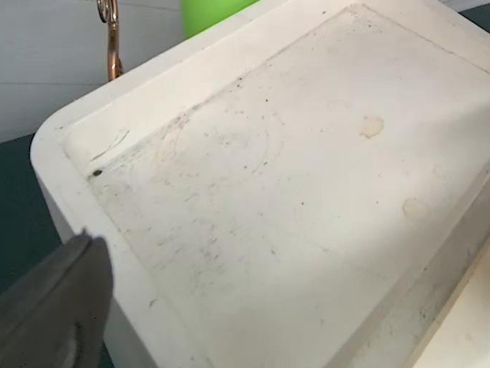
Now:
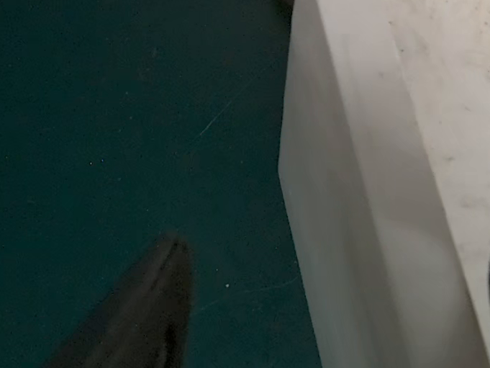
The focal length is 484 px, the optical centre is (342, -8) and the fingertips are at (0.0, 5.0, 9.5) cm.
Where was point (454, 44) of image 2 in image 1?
[145, 177]
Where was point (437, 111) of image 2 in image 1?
[139, 212]
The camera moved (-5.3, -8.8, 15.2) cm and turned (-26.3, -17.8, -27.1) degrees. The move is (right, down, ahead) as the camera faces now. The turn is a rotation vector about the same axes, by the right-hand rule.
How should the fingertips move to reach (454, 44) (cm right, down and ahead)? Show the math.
In image 1: (145, 177)
Lens distortion: small, but non-square pixels can throw off triangulation
Estimated depth ≈ 13.8 cm
Right of the camera = (x - centre x) · depth / focal length = (454 - 342) · 13.8 / 484 = 3.2 cm
Down from the camera = (y - centre y) · depth / focal length = (44 - (-8)) · 13.8 / 484 = 1.5 cm
From the fingertips = (right, down, depth) - fingertips = (3.2, 1.5, 13.8) - (0.0, 5.0, 9.5) = (3.2, -3.5, 4.3) cm
Between the fingers? no
